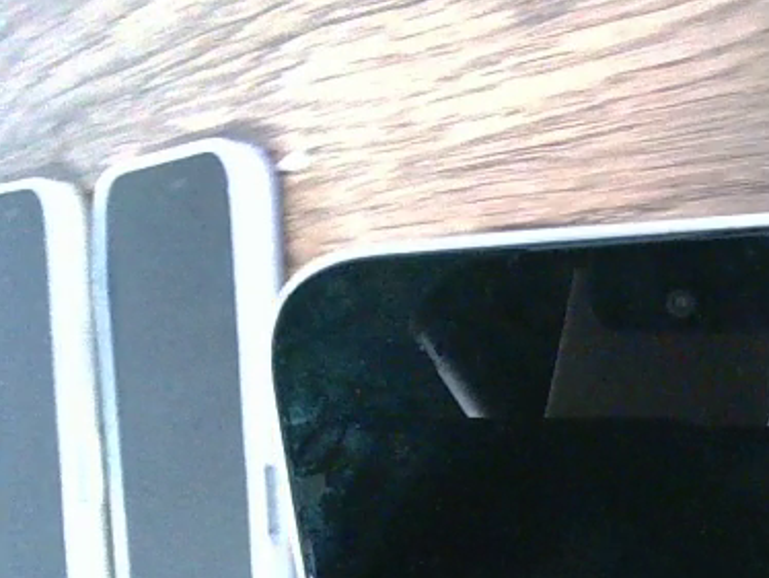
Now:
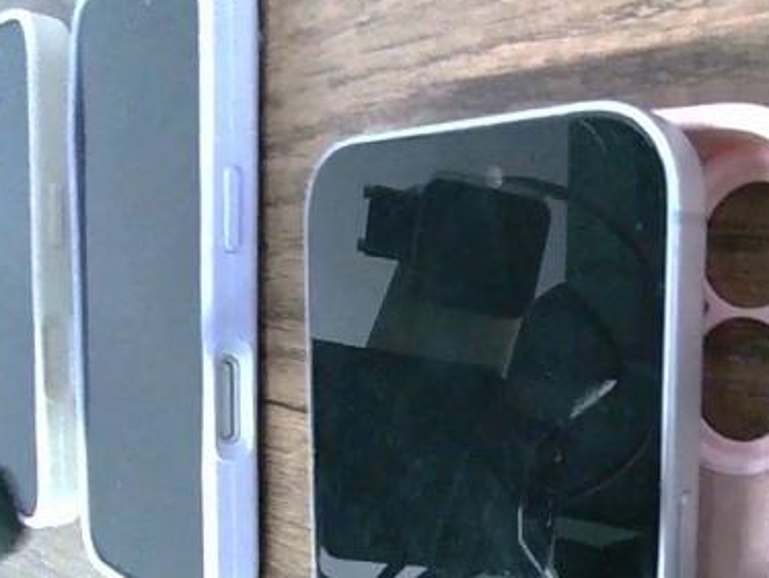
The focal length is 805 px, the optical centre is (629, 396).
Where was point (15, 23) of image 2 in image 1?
[28, 192]
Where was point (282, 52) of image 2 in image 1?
[299, 224]
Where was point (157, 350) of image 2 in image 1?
[200, 465]
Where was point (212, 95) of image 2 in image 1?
[247, 264]
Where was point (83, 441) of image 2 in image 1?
[119, 544]
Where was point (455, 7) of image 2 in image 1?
[450, 203]
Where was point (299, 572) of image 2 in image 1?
out of view
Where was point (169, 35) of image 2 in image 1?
[202, 215]
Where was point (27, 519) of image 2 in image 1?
out of view
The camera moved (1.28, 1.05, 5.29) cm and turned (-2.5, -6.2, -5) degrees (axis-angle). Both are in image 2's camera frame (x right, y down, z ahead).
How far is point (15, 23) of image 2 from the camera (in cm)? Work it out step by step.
In image 1: (28, 192)
Lens distortion: too large to triangulate
Depth ≈ 22.5 cm
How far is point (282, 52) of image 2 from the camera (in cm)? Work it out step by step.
In image 1: (299, 224)
Lens distortion: small
Without the rotation = (299, 224) rotated by (2.5, 6.2, 5) degrees = (411, 170)
Parallax in x = 411 - 282 = 129 px
Pixels from centre = 411 - 629 = -218 px
Depth = (focal length · move right - pixels from centre · move ahead) / parallax = (805 · 1.28 - (-218) · 5.29) / 129 = (1030.4 - (-1153.22)) / 129 = 2183.62 / 129 = 16.9 cm
